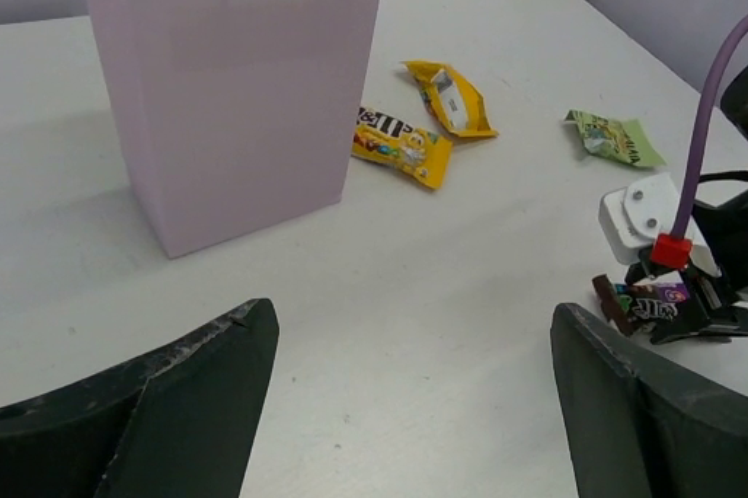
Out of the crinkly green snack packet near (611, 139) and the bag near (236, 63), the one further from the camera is the crinkly green snack packet.
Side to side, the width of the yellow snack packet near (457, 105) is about 5.2 cm.
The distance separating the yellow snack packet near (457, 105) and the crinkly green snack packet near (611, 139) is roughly 18.2 cm.
